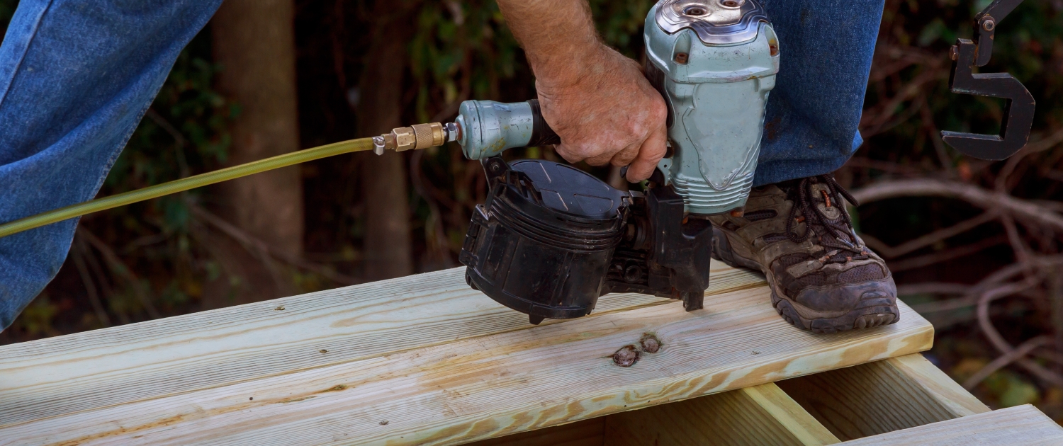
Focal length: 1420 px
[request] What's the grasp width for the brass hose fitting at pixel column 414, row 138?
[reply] About 2.1 cm.
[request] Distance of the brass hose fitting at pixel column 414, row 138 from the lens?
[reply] Around 125.5 cm.
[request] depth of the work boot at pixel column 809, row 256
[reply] 140.8 cm.
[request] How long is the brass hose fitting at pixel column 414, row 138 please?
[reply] Estimated 7.3 cm.
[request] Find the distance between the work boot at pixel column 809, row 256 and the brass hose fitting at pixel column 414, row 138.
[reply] Somewhere around 42.3 cm.
